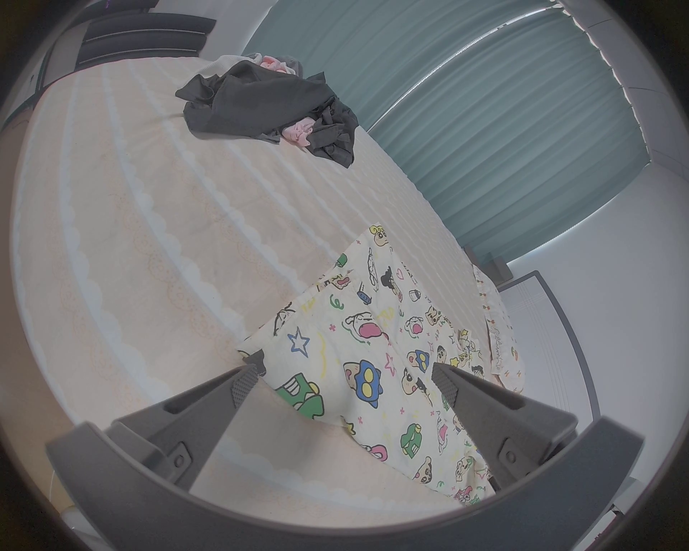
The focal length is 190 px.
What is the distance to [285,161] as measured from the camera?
11.35 inches

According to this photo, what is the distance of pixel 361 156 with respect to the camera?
0.606 metres

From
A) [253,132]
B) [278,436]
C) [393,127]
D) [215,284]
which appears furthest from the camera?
[393,127]

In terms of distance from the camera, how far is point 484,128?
891 mm

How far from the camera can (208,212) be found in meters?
0.162

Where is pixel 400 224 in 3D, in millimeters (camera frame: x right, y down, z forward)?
(165, -148, 511)

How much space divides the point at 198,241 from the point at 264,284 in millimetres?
75

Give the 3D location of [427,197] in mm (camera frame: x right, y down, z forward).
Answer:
(685, -633, 1369)

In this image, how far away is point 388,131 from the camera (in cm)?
116.4

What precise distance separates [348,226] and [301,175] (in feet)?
0.406

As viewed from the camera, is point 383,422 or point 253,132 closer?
point 383,422

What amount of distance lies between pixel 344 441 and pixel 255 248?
0.211 metres

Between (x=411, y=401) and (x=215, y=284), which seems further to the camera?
(x=411, y=401)

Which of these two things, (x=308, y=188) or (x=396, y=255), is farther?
(x=396, y=255)

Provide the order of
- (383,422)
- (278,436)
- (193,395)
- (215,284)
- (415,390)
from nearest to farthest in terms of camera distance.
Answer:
(193,395)
(278,436)
(215,284)
(383,422)
(415,390)

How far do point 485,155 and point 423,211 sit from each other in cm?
86.5

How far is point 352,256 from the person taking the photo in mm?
267

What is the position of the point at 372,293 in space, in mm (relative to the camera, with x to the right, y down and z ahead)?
(42, 26, 263)

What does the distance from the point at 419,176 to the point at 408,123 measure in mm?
412

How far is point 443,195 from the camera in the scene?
1310 millimetres

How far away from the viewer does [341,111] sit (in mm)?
371

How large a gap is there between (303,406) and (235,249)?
0.156m

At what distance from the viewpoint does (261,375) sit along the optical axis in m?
0.122
